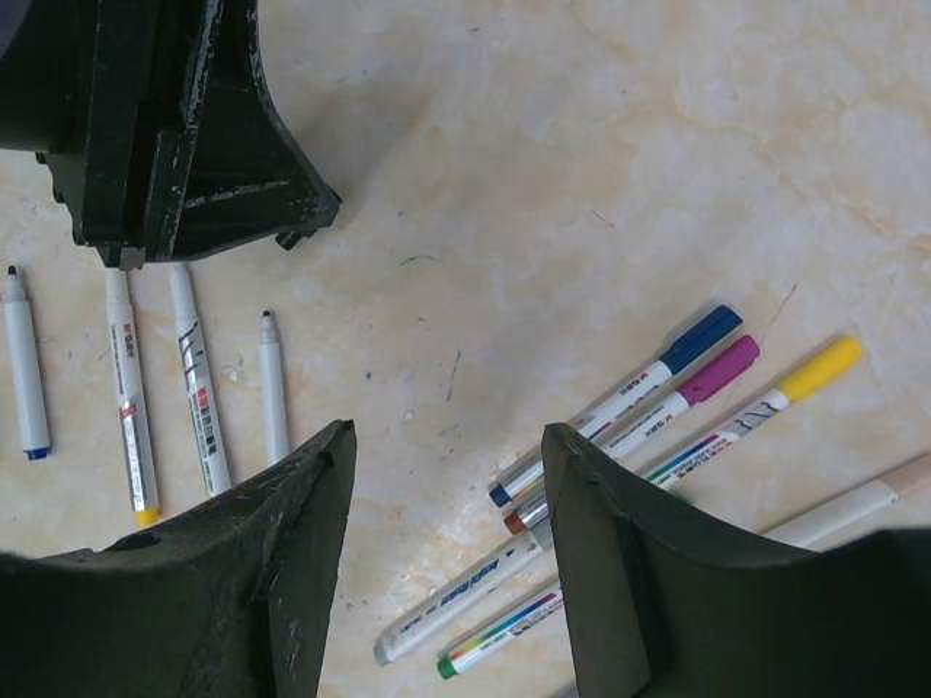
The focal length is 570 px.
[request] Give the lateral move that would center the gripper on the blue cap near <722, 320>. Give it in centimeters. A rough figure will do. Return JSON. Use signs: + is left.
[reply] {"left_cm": -12}
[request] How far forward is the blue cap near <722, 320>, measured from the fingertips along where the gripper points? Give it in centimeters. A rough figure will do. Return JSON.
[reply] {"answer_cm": 10}
